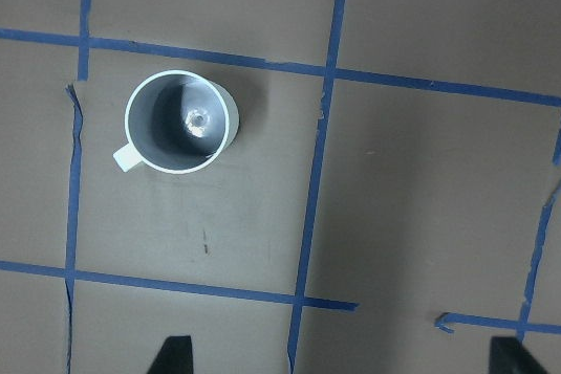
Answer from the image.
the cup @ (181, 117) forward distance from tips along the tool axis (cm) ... 33
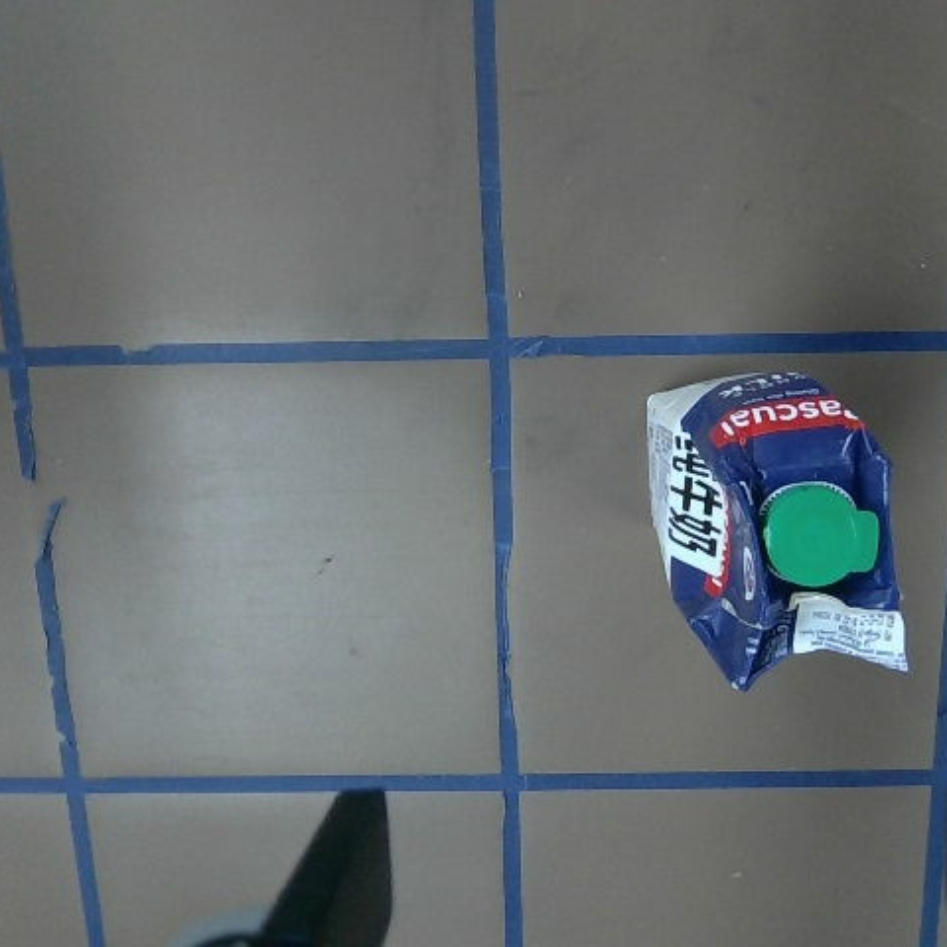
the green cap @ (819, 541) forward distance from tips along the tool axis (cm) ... 13
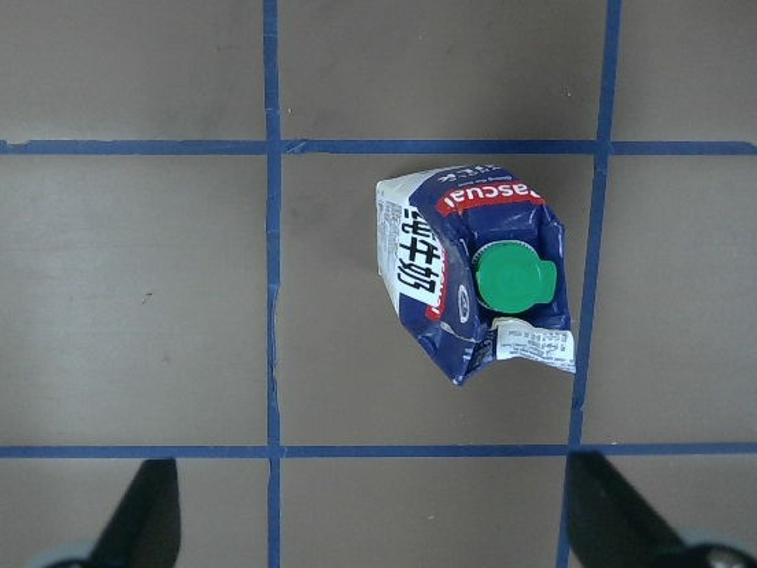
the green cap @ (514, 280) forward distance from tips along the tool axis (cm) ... 12
